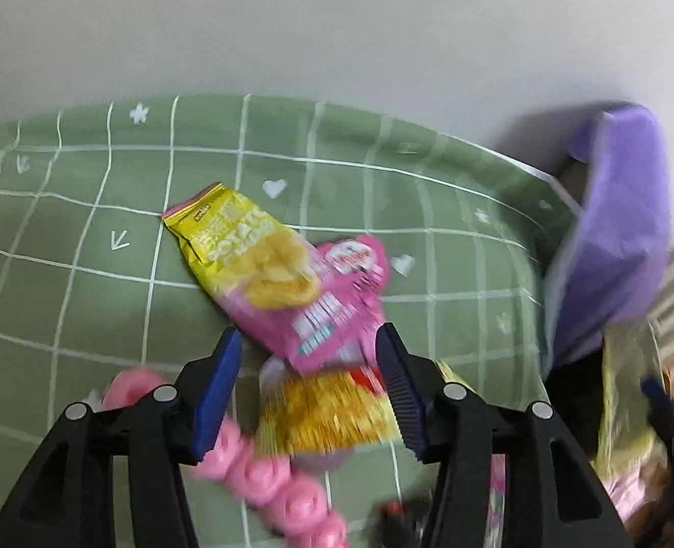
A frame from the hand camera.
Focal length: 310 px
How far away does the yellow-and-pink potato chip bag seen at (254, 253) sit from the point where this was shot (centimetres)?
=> 17.1
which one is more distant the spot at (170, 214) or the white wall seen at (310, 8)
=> spot at (170, 214)
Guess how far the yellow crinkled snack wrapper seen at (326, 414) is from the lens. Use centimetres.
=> 13.7
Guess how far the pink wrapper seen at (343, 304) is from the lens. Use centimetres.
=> 18.0
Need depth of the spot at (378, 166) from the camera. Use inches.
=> 8.6
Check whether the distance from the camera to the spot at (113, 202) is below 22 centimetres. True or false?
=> true
